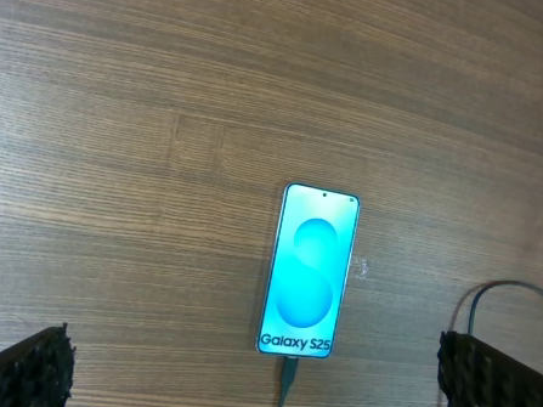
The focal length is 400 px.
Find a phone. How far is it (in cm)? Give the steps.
Position in the image: (320, 212)
Endpoints: (293, 354), (324, 190)
Apparent size = √((324 - 293)² + (354 - 190)²) = 167 px
Actual size ≈ 14.5 cm
Depth = focal length × actual size / apparent size = 400 × 14.5 / 167 = 34.7 cm
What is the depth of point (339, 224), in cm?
34.5
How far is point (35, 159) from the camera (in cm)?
28.4
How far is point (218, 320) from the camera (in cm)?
32.7
